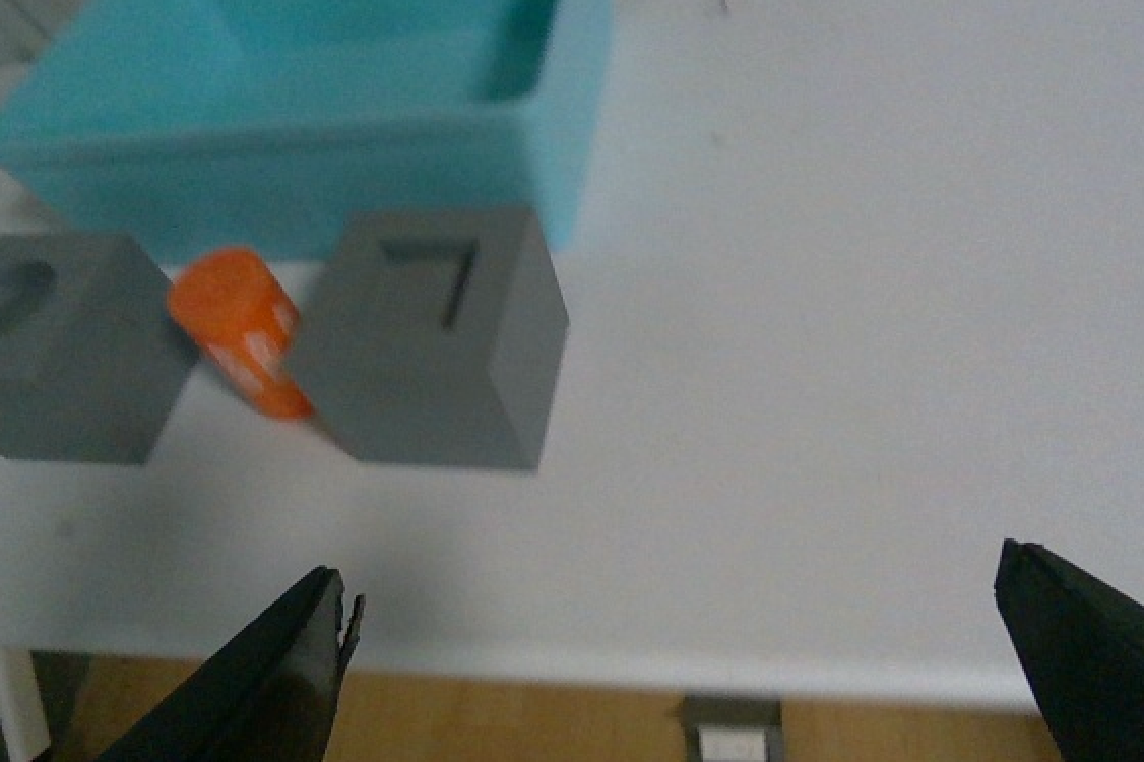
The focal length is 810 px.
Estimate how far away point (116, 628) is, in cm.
36.8
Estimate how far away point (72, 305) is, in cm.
37.1
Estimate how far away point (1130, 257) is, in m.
0.38
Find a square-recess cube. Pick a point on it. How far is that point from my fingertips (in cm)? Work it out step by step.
Where the fingertips would meet: pixel (635, 573), depth ~ 10.0 cm
Square-recess cube: pixel (431, 340), depth ~ 32.1 cm
Forward = object depth - fingertip depth = 32.1 - 10.0 = 22.1 cm
Right of the fingertips ~ -6.3 cm
Down from the fingertips ~ -4.3 cm
Straight-line distance = sqrt(forward**2 + right**2 + down**2) = sqrt(22.1**2 + (-6.3)**2 + (-4.3)**2) = 23.4 cm
